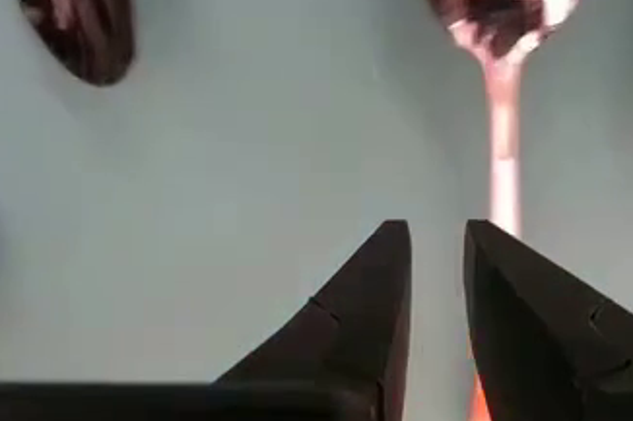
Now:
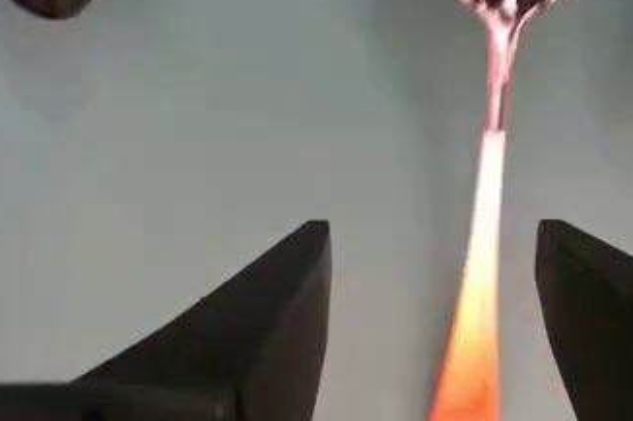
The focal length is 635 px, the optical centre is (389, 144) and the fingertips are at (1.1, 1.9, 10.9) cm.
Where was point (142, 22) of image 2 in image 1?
[180, 78]
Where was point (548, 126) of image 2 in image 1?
[558, 142]
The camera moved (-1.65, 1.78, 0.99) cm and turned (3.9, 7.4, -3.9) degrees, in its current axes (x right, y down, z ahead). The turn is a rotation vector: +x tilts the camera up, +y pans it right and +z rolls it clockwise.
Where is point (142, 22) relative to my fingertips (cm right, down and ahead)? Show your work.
In image 1: (180, 78)
Lens distortion: small
Corrected for the turn = (180, 78) rotated by (-3.9, -7.4, 3.9) degrees = (90, 102)
Shift in y = 102 − 22 = 80 px
Pixels from centre = 102 − 144 = -42 px
Depth = (focal length × move down − pixels from centre × move ahead) / shift = (635 × 1.78 − (-42) × 0.99) / 80 = (1130.3 − (-41.58)) / 80 = 1171.88 / 80 = 14.6 cm
Right of the camera = (x − centre x) × depth / focal length = (142 − 389) × 14.6 / 635 = -5.7 cm
Down from the camera = (y − centre y) × depth / focal length = (22 − 144) × 14.6 / 635 = -2.8 cm
From the fingertips = (right, down, depth) − fingertips = (-5.7, -2.8, 14.6) − (1.1, 1.9, 10.9) = (-6.8, -4.7, 3.7) cm
Would closing now pinch that exact spot? no
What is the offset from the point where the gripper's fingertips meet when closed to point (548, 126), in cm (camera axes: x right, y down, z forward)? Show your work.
In image 1: (558, 142)
Lens distortion: small
Corrected for the turn = (558, 142) rotated by (-3.9, -7.4, 3.9) degrees = (471, 193)
Shift in x = 471 − 548 = -77 px
Pixels from centre = 471 − 389 = 82 px
Depth = (focal length × move right − pixels from centre × move ahead) / shift = (635 × (-1.65) − 82 × 0.99) / (-77) = (-1047.75 − 81.18) / (-77) = -1128.93 / (-77) = 14.7 cm
Right of the camera = (x − centre x) × depth / focal length = (548 − 389) × 14.7 / 635 = 3.7 cm
Down from the camera = (y − centre y) × depth / focal length = (126 − 144) × 14.7 / 635 = -0.4 cm
From the fingertips = (right, down, depth) − fingertips = (3.7, -0.4, 14.7) − (1.1, 1.9, 10.9) = (2.6, -2.3, 3.8) cm
Would closing now pinch that exact spot? no
